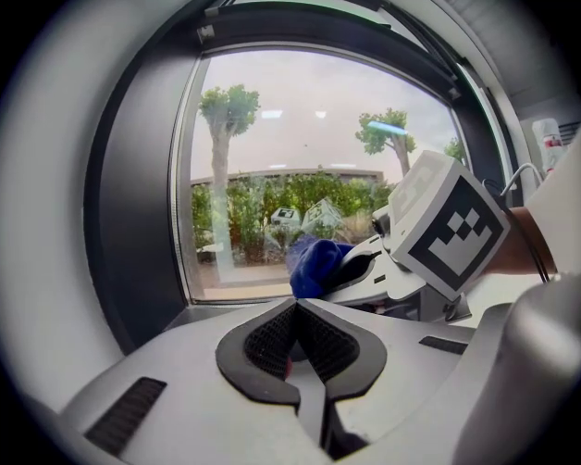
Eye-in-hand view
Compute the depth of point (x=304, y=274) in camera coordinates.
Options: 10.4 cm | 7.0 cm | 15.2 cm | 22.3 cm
15.2 cm

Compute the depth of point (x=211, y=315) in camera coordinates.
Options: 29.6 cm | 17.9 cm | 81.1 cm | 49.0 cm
17.9 cm

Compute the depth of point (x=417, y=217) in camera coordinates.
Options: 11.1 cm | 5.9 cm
5.9 cm

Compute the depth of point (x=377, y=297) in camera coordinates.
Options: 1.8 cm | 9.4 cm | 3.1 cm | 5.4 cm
9.4 cm

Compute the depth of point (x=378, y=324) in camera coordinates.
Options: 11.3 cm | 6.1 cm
6.1 cm

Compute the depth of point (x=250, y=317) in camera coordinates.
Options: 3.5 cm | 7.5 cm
7.5 cm

